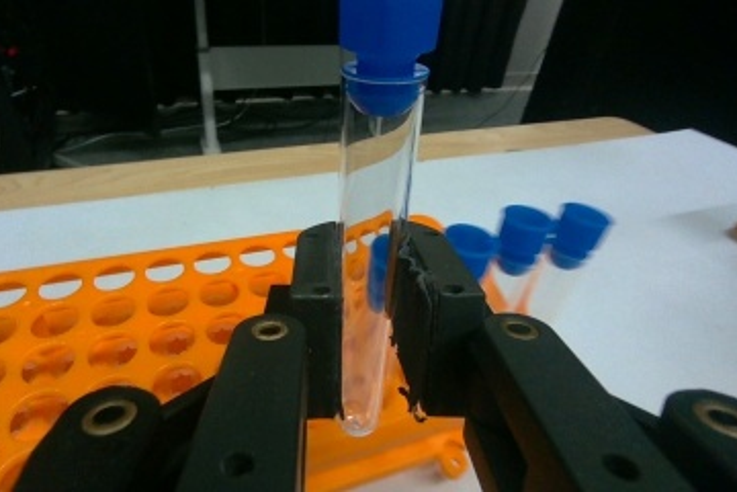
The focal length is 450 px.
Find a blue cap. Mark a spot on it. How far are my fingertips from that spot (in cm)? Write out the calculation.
Where the fingertips would meet: pixel (363, 276), depth: about 11.4 cm
Blue cap: pixel (582, 224), depth: about 14.5 cm
Ahead = object depth - fingertip depth = 14.5 - 11.4 = 3.1 cm
Right of the fingertips: about 7.4 cm
Down from the fingertips: about -1.5 cm
Distance = sqrt(ahead^2 + right^2 + down^2) = sqrt(3.1^2 + 7.4^2 + (-1.5)^2) = 8.2 cm
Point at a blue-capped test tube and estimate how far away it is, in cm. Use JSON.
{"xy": [387, 25], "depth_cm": 6.0}
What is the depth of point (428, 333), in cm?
7.2
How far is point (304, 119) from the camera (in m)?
2.062
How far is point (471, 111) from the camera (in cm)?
228.6
